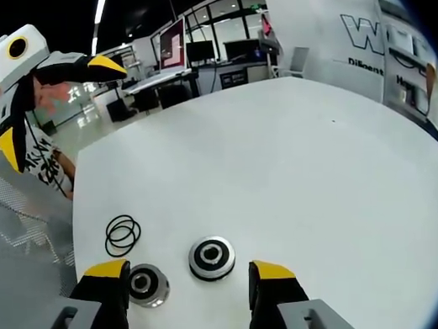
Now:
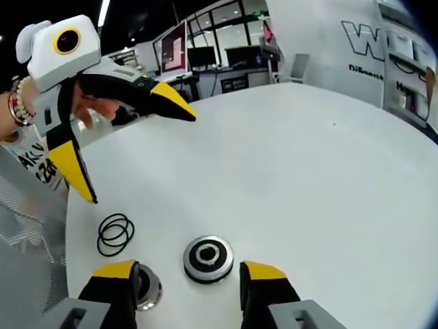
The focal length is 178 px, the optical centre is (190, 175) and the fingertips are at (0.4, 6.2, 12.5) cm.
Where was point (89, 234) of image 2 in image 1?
[97, 235]
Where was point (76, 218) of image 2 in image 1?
[83, 219]
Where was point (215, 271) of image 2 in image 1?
[218, 269]
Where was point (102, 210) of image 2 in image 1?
[108, 212]
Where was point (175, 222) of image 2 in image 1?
[179, 222]
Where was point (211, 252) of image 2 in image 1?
[214, 252]
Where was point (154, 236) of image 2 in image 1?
[159, 237]
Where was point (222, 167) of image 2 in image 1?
[222, 166]
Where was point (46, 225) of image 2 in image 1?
[50, 224]
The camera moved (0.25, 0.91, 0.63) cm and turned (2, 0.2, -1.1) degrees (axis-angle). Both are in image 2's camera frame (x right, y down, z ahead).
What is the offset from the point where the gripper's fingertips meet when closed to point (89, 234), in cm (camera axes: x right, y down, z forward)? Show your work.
Match in image 1: (97, 235)
Lens distortion: too large to triangulate
Depth by eye ≈ 19.8 cm
Right of the camera ≈ -13.2 cm
Down from the camera ≈ 7.7 cm
Offset = (right, down, depth) - fingertips = (-13.2, 7.7, 19.8) - (0.4, 6.2, 12.5) = (-13.6, 1.5, 7.3) cm
Between the fingers? no
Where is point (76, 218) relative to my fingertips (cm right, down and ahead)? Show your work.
Match in image 1: (83, 219)
Lens distortion: too large to triangulate
Depth by eye ≈ 22.8 cm
Right of the camera ≈ -17.4 cm
Down from the camera ≈ 6.5 cm
Offset = (right, down, depth) - fingertips = (-17.4, 6.5, 22.8) - (0.4, 6.2, 12.5) = (-17.8, 0.3, 10.3) cm
Between the fingers? no
